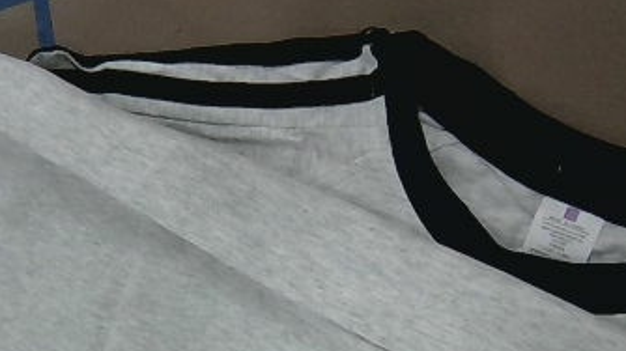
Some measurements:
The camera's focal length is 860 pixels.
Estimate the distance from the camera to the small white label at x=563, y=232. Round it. 0.35 meters.
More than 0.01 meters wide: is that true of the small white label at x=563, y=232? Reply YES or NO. YES.
